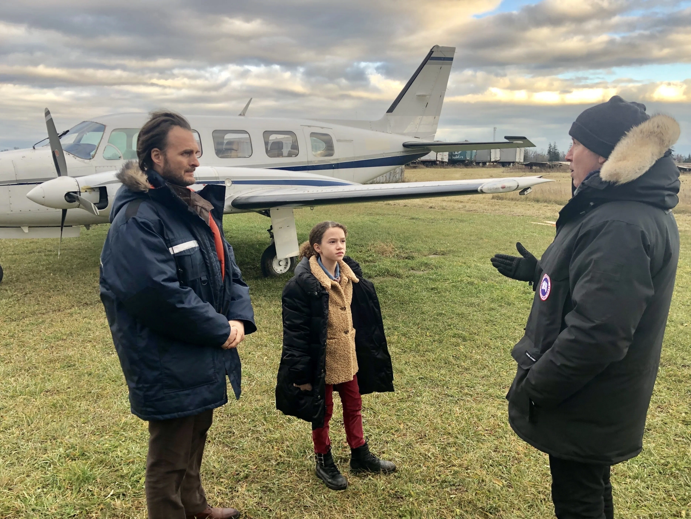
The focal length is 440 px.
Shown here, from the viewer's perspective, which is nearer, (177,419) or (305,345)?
(177,419)

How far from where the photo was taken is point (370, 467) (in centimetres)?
278

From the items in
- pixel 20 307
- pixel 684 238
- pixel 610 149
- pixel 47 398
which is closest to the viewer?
pixel 610 149

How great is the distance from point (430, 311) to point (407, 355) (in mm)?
1442

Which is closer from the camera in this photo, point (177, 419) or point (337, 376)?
point (177, 419)

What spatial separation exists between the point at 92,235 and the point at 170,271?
38.7 feet

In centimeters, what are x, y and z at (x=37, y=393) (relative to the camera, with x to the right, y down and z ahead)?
(-257, 111, 368)

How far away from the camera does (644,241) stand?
152 centimetres

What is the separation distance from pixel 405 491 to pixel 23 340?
14.6 feet

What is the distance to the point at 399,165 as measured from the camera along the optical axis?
37.3 ft

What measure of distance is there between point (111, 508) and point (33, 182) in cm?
581

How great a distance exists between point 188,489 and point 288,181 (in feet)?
19.1

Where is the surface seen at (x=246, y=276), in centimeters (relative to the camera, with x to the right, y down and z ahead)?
(-174, 30, 778)

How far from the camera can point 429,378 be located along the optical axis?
404 centimetres

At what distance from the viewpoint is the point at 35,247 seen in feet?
32.7

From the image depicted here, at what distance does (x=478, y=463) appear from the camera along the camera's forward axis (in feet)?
9.41

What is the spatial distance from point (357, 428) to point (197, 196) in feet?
5.43

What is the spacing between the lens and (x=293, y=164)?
891cm

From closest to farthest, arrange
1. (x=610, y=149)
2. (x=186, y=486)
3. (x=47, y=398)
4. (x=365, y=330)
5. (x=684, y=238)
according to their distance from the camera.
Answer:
1. (x=610, y=149)
2. (x=186, y=486)
3. (x=365, y=330)
4. (x=47, y=398)
5. (x=684, y=238)

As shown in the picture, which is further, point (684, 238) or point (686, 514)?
point (684, 238)

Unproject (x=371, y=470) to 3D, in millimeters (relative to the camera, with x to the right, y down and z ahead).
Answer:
(160, 1322, 2781)

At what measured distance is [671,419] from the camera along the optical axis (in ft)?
11.1

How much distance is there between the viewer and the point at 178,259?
183cm
